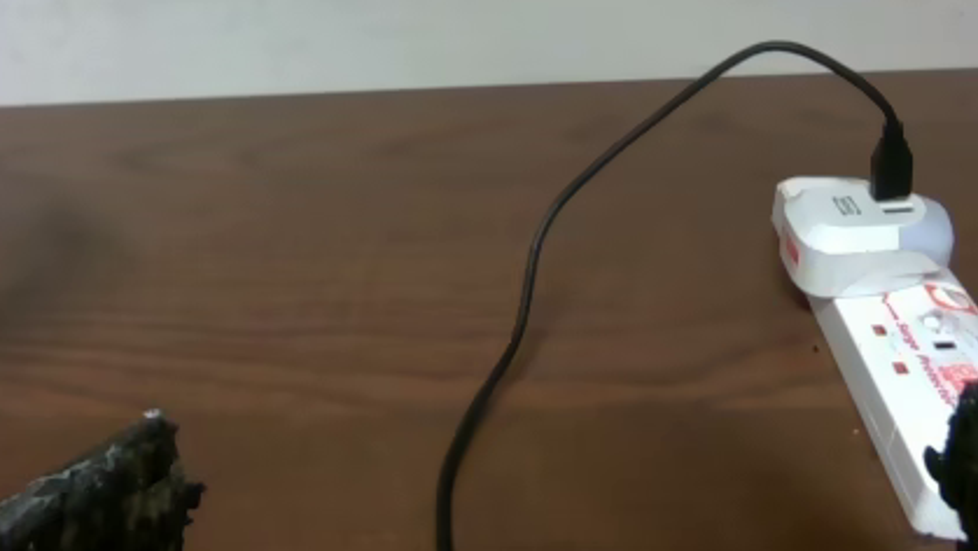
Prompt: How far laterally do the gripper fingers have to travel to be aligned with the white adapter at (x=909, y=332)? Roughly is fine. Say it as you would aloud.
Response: Right by one hundred fifty-two millimetres

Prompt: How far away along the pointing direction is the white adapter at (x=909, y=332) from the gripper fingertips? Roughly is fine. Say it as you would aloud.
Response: One hundred ninety-three millimetres

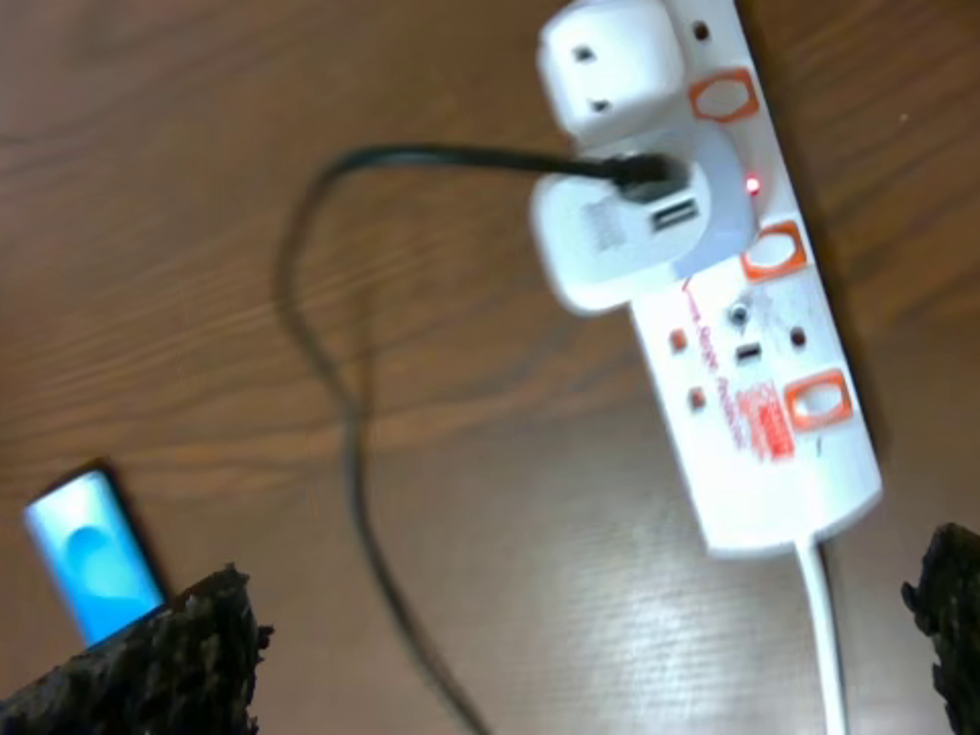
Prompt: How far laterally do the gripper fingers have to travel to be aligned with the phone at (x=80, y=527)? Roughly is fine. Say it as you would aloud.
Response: Left by two hundred eighty-six millimetres

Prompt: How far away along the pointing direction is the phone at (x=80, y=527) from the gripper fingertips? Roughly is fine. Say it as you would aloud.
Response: Two hundred thirty-nine millimetres

